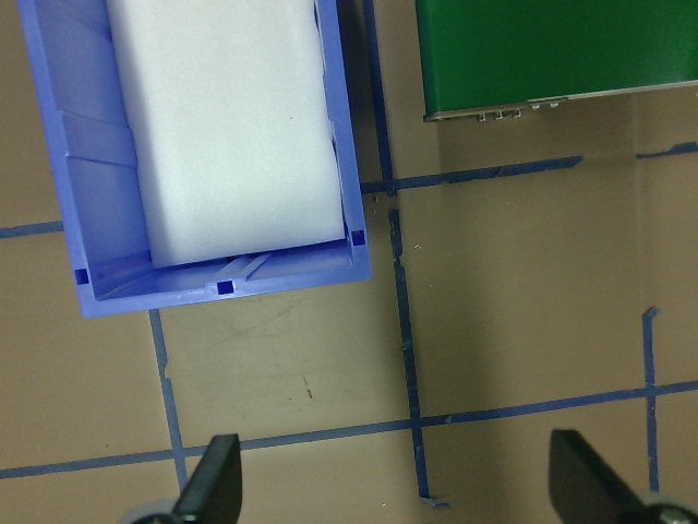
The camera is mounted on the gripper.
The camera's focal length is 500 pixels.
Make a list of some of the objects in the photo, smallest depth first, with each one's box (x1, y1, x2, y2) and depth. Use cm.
- blue plastic bin: [19, 0, 371, 318]; 36.4 cm
- white foam sheet: [108, 0, 345, 267]; 43.2 cm

